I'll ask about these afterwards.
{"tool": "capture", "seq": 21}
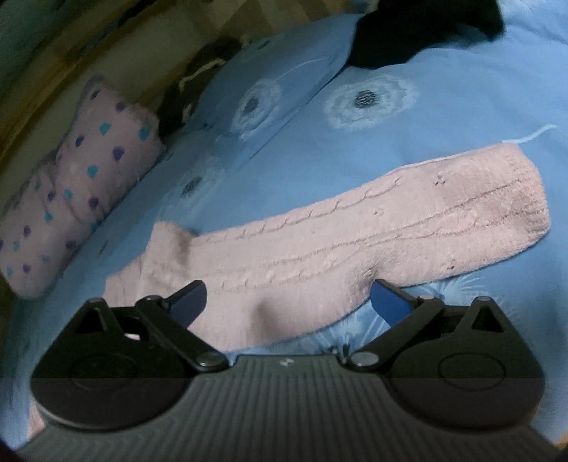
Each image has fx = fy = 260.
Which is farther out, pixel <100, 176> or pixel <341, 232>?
Pixel <100, 176>
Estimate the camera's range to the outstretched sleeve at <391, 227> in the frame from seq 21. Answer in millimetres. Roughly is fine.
161mm
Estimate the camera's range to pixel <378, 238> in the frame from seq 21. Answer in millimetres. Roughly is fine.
160mm
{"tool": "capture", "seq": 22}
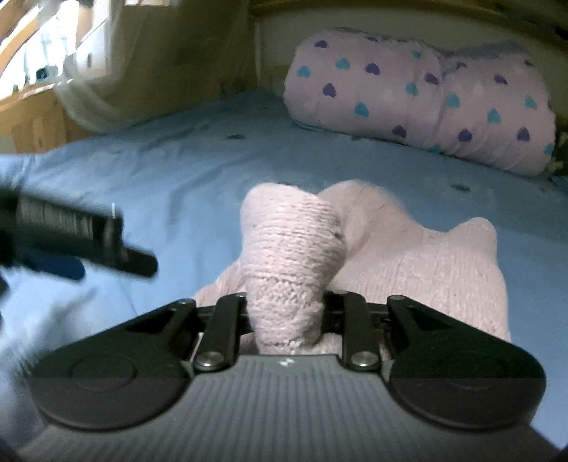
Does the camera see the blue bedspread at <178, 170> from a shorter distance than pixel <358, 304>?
No
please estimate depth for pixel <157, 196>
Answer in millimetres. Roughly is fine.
404mm
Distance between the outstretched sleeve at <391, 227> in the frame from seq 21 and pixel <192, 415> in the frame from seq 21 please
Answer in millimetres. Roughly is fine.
153mm
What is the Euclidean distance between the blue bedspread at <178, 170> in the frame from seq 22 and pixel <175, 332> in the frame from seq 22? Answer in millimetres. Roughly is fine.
503mm
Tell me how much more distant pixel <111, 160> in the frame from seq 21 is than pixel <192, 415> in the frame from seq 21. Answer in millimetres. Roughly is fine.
628mm
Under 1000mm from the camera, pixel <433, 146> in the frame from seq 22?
Yes
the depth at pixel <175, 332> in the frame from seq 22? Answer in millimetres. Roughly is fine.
67mm
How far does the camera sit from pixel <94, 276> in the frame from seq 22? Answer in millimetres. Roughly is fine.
229mm
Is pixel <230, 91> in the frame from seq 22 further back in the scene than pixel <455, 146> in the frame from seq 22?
Yes
